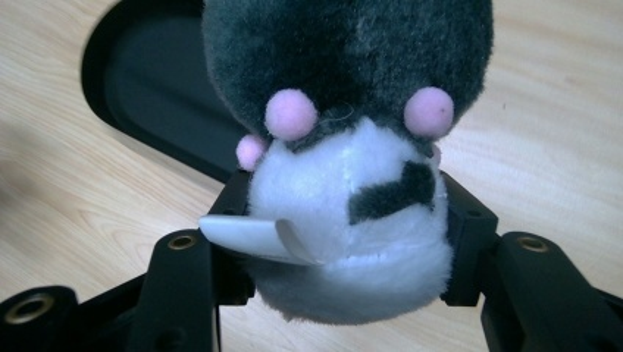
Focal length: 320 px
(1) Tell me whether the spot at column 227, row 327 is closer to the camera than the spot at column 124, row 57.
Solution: Yes.
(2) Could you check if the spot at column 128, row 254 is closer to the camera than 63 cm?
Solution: Yes.
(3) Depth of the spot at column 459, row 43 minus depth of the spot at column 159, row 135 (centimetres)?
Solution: -25.2
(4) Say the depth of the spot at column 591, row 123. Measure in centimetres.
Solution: 25.1
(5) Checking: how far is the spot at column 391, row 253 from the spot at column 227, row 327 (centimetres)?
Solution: 24.9
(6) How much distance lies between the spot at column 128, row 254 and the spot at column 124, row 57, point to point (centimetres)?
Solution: 20.5
